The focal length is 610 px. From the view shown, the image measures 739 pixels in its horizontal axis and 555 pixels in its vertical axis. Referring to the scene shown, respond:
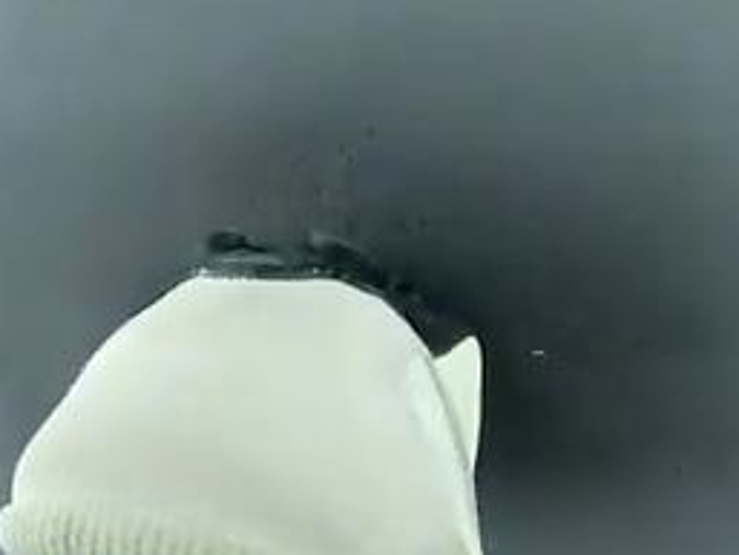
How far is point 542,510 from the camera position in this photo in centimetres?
16.2

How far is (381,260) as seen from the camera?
164mm

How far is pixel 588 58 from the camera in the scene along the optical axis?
165mm

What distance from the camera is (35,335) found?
0.164 m

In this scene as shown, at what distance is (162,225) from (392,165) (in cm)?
6.7

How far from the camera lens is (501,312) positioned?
0.535 ft

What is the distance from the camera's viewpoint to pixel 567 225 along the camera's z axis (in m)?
0.164

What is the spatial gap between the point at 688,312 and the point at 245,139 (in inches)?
5.46

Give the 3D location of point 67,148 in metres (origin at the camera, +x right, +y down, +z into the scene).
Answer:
(-0.090, -0.040, 0.165)

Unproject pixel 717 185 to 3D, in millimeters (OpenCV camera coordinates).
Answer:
(109, -27, 164)

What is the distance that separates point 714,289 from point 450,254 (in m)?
0.084

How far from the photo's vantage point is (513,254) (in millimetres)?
163

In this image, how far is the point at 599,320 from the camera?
6.42 inches

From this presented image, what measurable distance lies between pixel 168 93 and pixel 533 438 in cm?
14.4

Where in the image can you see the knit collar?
[254,464]
